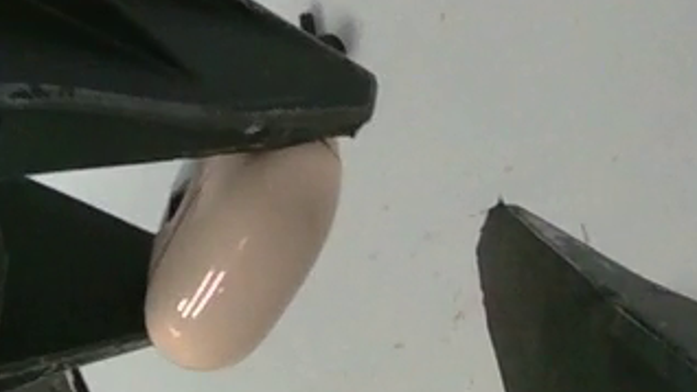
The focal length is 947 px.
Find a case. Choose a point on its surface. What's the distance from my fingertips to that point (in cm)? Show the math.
Where the fingertips would meet: at (241, 222), depth ≈ 14.9 cm
Case: at (246, 264), depth ≈ 15.9 cm
Ahead = object depth - fingertip depth = 15.9 - 14.9 = 1.0 cm
Right of the fingertips ≈ 0.1 cm
Down from the fingertips ≈ 0.8 cm
Total distance = sqrt(ahead^2 + right^2 + down^2) = sqrt(1.0^2 + 0.1^2 + 0.8^2) = 1.3 cm
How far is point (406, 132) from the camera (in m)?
0.372
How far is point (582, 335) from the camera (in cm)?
10.3
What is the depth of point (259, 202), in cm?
15.7
